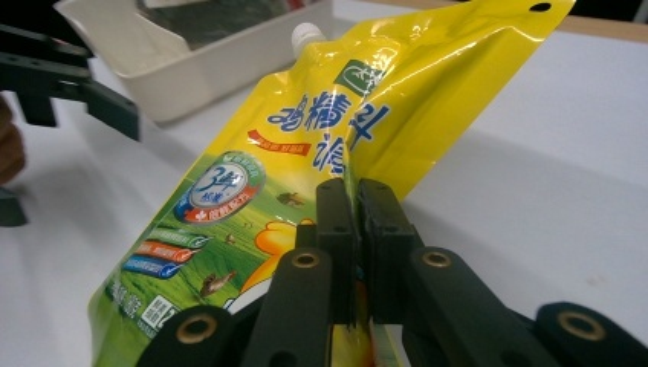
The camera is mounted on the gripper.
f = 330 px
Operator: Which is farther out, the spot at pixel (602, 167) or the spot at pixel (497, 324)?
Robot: The spot at pixel (602, 167)
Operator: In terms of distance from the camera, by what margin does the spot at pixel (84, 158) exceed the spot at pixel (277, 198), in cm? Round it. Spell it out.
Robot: Fifteen centimetres
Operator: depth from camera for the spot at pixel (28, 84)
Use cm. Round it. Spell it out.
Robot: Twenty centimetres
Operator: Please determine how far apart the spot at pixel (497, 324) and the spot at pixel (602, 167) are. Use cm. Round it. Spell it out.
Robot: Twenty centimetres
